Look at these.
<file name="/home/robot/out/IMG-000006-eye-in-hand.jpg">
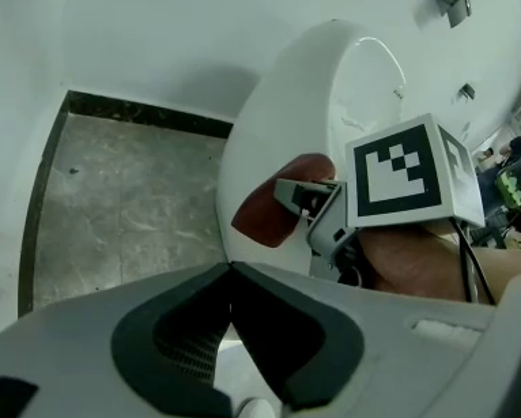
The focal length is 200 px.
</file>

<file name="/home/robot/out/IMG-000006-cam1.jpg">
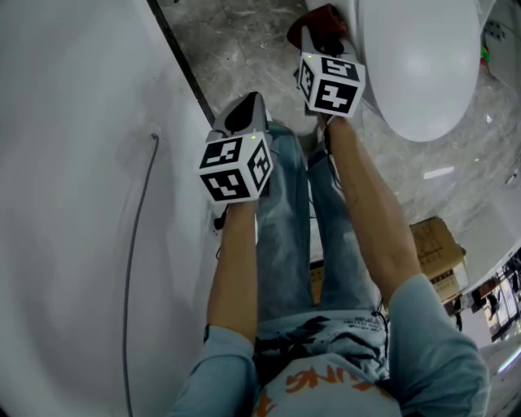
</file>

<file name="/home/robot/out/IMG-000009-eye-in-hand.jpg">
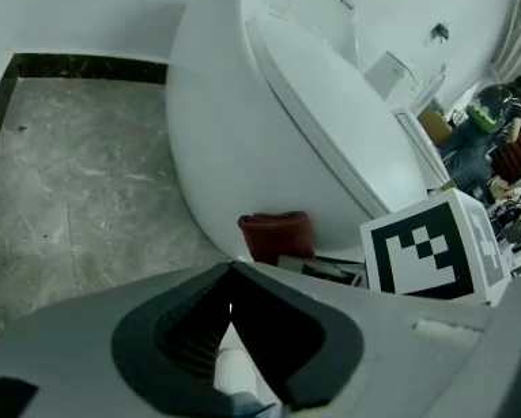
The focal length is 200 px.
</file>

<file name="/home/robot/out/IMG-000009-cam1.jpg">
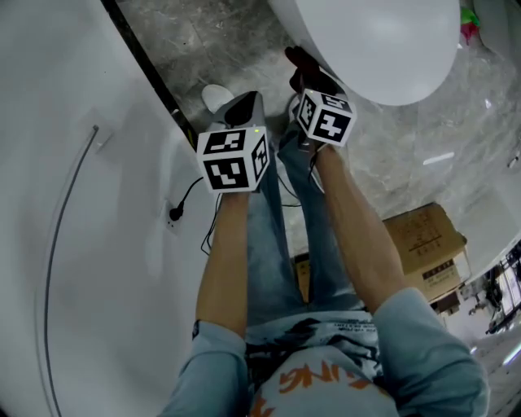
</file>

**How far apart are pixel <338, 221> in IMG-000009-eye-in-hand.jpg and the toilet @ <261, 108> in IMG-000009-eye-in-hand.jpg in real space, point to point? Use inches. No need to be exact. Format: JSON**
{"value_in": 6}

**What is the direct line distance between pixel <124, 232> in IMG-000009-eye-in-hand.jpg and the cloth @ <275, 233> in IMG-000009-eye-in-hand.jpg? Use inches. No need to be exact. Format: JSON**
{"value_in": 15}

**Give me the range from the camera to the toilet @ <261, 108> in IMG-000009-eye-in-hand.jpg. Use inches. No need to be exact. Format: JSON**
{"value_in": 8}

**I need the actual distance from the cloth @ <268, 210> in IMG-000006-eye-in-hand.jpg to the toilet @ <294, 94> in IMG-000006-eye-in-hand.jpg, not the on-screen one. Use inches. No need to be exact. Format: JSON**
{"value_in": 8}

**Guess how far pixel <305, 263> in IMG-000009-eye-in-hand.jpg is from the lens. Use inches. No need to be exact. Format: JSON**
{"value_in": 8}

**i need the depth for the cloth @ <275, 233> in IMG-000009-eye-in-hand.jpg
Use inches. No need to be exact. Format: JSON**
{"value_in": 9}

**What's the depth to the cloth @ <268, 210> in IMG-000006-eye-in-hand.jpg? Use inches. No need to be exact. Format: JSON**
{"value_in": 10}

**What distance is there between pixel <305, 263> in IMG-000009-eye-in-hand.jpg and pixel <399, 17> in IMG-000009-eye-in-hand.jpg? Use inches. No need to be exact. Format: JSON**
{"value_in": 55}

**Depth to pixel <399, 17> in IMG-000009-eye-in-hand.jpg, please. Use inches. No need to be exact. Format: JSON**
{"value_in": 29}

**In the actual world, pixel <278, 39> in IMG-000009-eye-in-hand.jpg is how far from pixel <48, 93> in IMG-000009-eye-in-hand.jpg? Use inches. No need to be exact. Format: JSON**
{"value_in": 27}

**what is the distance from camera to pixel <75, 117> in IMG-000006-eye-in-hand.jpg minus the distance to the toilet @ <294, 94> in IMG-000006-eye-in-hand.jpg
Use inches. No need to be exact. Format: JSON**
{"value_in": 5}

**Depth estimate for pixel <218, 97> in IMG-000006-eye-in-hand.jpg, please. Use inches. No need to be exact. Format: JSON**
{"value_in": 25}

